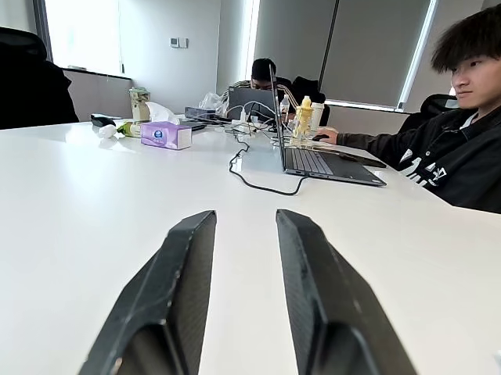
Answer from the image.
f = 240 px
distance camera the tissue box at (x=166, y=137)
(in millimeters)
~728 mm.
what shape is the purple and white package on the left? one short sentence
It's a rectangular box shape.
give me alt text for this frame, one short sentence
A gripper's two dark fingers reach over a white table in an office where people are sitting.
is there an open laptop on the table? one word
Yes
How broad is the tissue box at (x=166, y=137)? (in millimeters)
~82 mm.
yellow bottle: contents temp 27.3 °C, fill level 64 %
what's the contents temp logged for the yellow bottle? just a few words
27.3 °C
